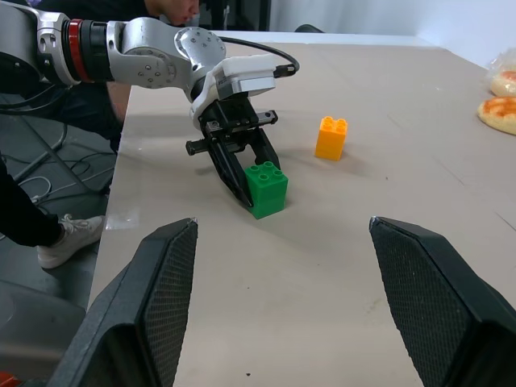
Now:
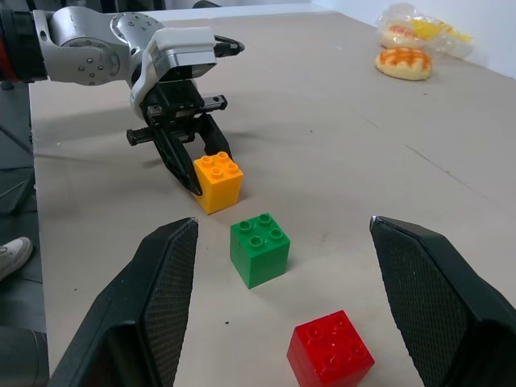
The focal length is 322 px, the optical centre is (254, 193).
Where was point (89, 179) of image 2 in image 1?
[157, 184]
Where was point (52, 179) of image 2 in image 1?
[126, 177]
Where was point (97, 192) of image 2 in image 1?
[160, 198]
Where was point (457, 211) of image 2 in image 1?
out of view
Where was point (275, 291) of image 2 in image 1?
[305, 343]
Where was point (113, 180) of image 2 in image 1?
[177, 189]
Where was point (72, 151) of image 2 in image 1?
[150, 154]
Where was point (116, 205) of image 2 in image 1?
[174, 215]
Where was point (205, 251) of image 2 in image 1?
[245, 280]
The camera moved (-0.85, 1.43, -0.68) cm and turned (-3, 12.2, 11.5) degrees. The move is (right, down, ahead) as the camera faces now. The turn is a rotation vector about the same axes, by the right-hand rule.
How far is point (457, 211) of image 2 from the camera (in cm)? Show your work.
Same point in image 1: out of view, so can't triangulate
Depth by eye ≈ 29.6 cm
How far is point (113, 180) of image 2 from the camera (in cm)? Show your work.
Same point in image 1: (177, 189)
Lens distortion: small
Without the rotation = (177, 189) rotated by (3, -12.2, -11.5) degrees = (99, 195)
Shift in y = 195 - 180 = 15 px
Pixels from centre = 195 - 193 = 2 px
Depth = (focal length × move down - pixels from centre × move ahead) / shift = (322 × 1.43 - 2 × (-0.68)) / 15 = (460.46 - (-1.36)) / 15 = 461.82 / 15 = 30.8 cm
